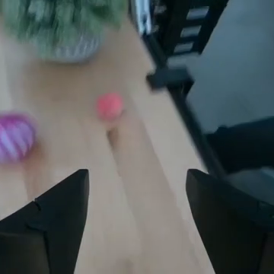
the striped ball at column 6, row 138 forward offset from the jaw tips along the gripper's pointing direction (cm):
10
the striped ball at column 6, row 138 lateral offset from jaws (cm; use signs: + is left):
11
